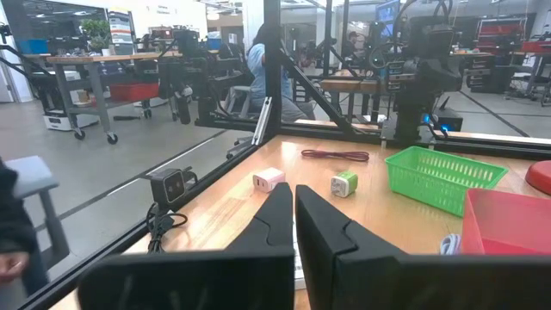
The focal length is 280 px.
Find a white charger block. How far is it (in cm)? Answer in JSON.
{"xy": [270, 176], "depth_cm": 49.3}
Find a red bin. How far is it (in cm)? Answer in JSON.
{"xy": [505, 218], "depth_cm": 34.6}
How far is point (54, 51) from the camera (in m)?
3.14
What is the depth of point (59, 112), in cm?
354.6
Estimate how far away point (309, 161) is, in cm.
62.7
